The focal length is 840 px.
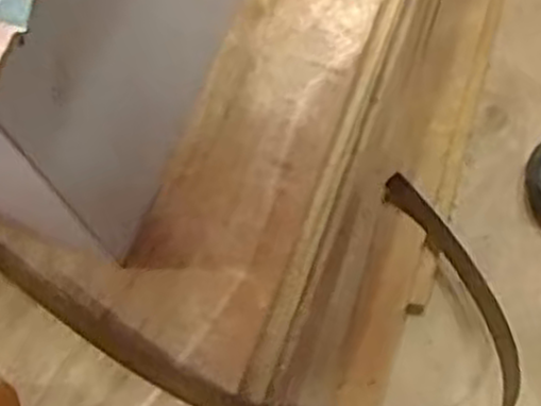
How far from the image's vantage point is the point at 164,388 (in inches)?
22.50

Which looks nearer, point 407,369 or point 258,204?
point 258,204

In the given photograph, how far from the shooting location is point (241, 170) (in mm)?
624

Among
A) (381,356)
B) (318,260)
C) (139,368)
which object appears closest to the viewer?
(139,368)

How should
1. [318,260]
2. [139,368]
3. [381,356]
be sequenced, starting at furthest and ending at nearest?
[381,356] → [318,260] → [139,368]

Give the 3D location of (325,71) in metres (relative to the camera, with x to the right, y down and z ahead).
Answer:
(0.043, -0.101, 0.648)

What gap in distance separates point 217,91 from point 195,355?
0.673 ft

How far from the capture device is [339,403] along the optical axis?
2.733 ft

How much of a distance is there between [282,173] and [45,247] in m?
0.180

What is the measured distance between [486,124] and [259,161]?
44.0 centimetres

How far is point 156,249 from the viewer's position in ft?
2.000

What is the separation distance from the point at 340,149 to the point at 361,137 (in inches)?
1.43

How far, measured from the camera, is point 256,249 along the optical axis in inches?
23.60

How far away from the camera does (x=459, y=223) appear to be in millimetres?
933

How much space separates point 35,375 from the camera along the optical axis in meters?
0.583

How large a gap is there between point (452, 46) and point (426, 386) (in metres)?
0.391

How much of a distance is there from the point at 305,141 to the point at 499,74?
1.471 feet

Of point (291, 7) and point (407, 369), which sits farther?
point (407, 369)

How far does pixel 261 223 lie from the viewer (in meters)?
0.605

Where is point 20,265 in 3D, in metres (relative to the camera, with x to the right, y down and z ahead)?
(-0.174, 0.043, 0.586)

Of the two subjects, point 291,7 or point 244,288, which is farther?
point 291,7

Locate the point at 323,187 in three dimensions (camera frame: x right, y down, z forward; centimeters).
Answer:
(4.0, -1.2, 63.2)

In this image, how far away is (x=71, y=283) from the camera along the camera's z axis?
604 millimetres
